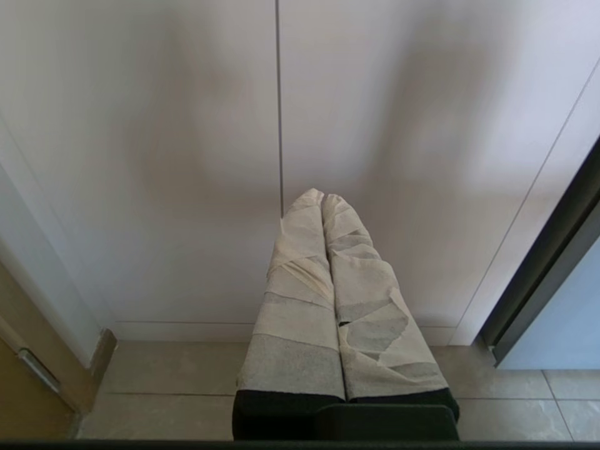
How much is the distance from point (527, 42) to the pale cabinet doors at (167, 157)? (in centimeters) Point (527, 42) and the pale cabinet doors at (167, 157) sit about 57cm from each other.
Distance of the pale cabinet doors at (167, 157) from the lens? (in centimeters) From the lens, the pale cabinet doors at (167, 157) is about 69cm away.
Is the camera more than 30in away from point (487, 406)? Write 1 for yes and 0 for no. 1
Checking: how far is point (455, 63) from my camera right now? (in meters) The estimated depth of point (455, 63) from the camera is 0.60m.
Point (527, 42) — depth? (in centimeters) Measured from the camera, point (527, 42) is 59cm away.
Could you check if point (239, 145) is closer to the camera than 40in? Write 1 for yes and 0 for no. 1
